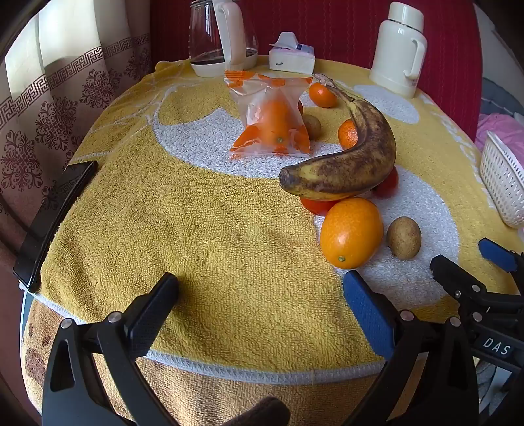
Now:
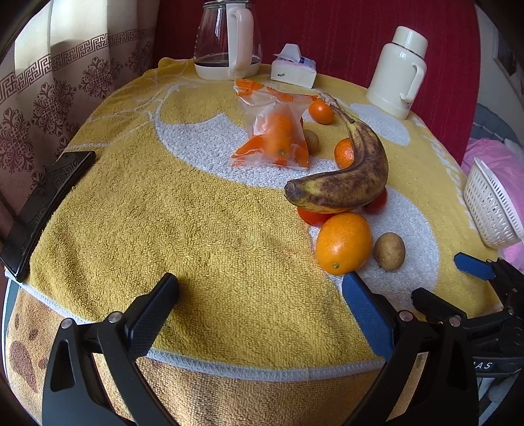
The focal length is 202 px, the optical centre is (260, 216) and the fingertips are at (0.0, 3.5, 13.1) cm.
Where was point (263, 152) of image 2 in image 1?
[261, 141]
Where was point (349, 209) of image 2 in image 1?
[354, 193]
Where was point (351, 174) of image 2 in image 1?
[352, 154]
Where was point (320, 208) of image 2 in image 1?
[320, 195]
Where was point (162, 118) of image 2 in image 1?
[161, 120]
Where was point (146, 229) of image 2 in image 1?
[145, 231]
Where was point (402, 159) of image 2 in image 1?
[412, 138]
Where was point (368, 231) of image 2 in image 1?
[378, 217]
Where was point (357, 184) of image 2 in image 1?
[360, 166]
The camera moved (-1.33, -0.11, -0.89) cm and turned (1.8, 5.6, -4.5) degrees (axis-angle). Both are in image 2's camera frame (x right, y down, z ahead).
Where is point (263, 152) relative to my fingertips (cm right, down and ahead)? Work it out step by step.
Match in image 1: (261, 141)
Lens distortion: small
With the camera's turn undone = (261, 141) rotated by (-1.8, -5.6, 4.5) degrees = (247, 147)
Parallax in x = 247 − 263 = -16 px
Pixels from centre = 247 − 260 = -13 px
Depth = (focal length × move right − pixels from centre × move ahead) / parallax = (202 × (-1.33) − (-13) × (-0.89)) / (-16) = (-268.66 − 11.57) / (-16) = -280.23 / (-16) = 17.5 cm
Right of the camera ≈ 0.3 cm
Down from the camera ≈ -5.8 cm
From the fingertips = (right, down, depth) − fingertips = (0.3, -5.8, 17.5) − (0.0, 3.5, 13.1) = (0.3, -9.3, 4.4) cm
Between the fingers? no
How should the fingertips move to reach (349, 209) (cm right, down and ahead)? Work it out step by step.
Match in image 1: (354, 193)
Lens distortion: small
With the camera's turn undone = (354, 193) rotated by (-1.8, -5.6, 4.5) degrees = (332, 207)
Parallax in x = 332 − 349 = -17 px
Pixels from centre = 332 − 260 = 72 px
Depth = (focal length × move right − pixels from centre × move ahead) / parallax = (202 × (-1.33) − 72 × (-0.89)) / (-17) = (-268.66 − (-64.08)) / (-17) = -204.58 / (-17) = 12.0 cm
Right of the camera ≈ 5.7 cm
Down from the camera ≈ -0.5 cm
From the fingertips = (right, down, depth) − fingertips = (5.7, -0.5, 12.0) − (0.0, 3.5, 13.1) = (5.7, -4.0, -1.1) cm
Between the fingers? no
